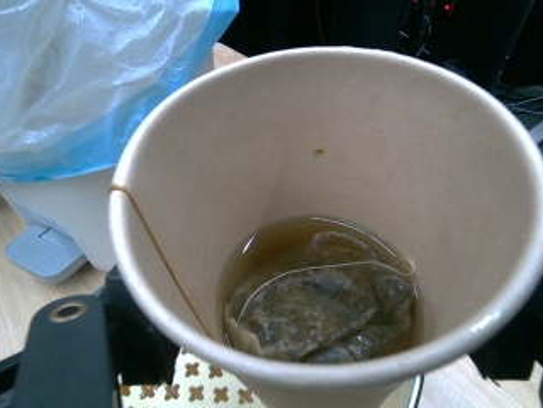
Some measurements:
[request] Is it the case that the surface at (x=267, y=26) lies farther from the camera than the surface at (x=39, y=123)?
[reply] yes
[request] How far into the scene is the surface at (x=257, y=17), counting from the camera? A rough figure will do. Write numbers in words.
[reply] one hundred fifty-eight centimetres
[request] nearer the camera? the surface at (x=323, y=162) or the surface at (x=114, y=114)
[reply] the surface at (x=323, y=162)
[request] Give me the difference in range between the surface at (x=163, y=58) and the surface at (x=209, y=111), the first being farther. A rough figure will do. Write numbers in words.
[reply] twelve centimetres
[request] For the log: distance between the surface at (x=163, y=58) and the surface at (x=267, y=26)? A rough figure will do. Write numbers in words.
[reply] one hundred fifty-six centimetres
